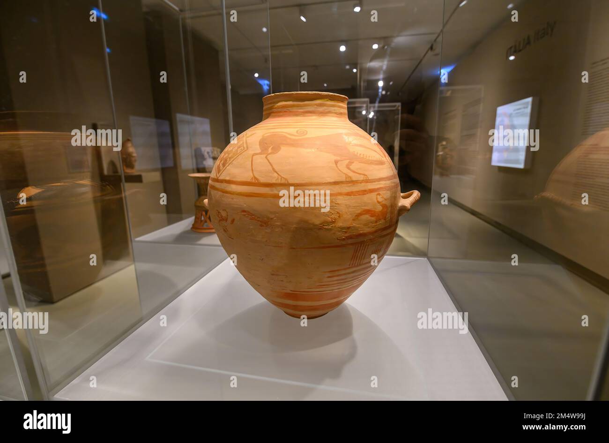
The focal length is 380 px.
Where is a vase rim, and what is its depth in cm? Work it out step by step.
Position in the image: (305, 96)
Endpoints: (262, 97), (347, 97)
Apparent size = 347 - 262 = 85 px
Actual size ≈ 19.0 cm
Depth = focal length · actual size / apparent size = 380 · 19.0 / 85 = 84.9 cm
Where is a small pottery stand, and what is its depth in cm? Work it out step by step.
Position in the image: (198, 205)
Endpoints: (201, 172), (202, 231)
Apparent size = √((202 - 201)² + (231 - 172)²) = 59 px
Actual size ≈ 26.7 cm
Depth = focal length · actual size / apparent size = 380 · 26.7 / 59 = 172.0 cm
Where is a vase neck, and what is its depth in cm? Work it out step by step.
Position in the image: (304, 105)
Endpoints: (263, 105), (346, 104)
Apparent size = √((346 - 263)² + (105 - 104)²) = 83 px
Actual size ≈ 18.5 cm
Depth = focal length · actual size / apparent size = 380 · 18.5 / 83 = 84.7 cm
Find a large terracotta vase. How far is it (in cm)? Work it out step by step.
Position in the image: (295, 227)
Endpoints: (300, 92), (312, 317)
Apparent size = √((312 - 300)² + (317 - 92)²) = 225 px
Actual size ≈ 46.9 cm
Depth = focal length · actual size / apparent size = 380 · 46.9 / 225 = 79.2 cm
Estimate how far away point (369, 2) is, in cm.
133.2
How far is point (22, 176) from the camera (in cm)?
78.5
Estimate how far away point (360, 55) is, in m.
1.41
